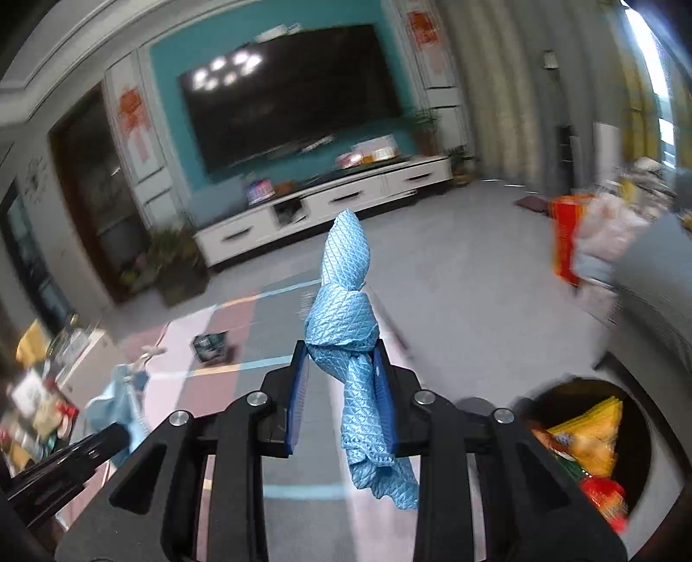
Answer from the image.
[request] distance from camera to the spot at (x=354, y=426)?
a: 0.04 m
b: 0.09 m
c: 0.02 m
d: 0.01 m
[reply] b
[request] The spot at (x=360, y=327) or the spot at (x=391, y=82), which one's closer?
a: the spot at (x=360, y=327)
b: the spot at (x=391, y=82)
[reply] a
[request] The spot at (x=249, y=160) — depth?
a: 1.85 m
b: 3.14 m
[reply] a
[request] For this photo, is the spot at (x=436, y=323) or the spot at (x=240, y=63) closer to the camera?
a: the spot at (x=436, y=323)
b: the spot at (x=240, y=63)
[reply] a
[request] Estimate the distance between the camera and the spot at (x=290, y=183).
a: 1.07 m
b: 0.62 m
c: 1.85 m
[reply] c
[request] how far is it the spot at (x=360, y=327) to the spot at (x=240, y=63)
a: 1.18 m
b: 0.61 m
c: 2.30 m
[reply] c
